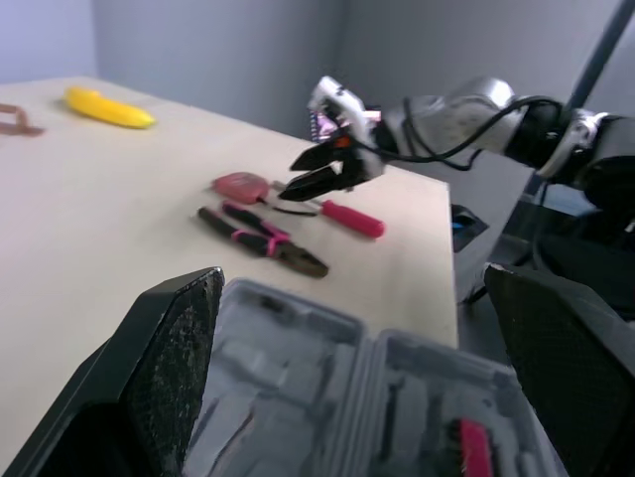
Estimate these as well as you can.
which nearer the spot at (508, 409) vs the spot at (355, 258)	The spot at (508, 409)
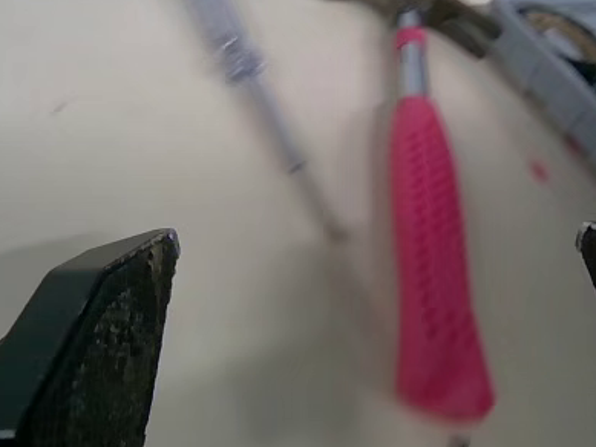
which nearer the spot at (481, 287) vs the spot at (373, 65)	The spot at (481, 287)
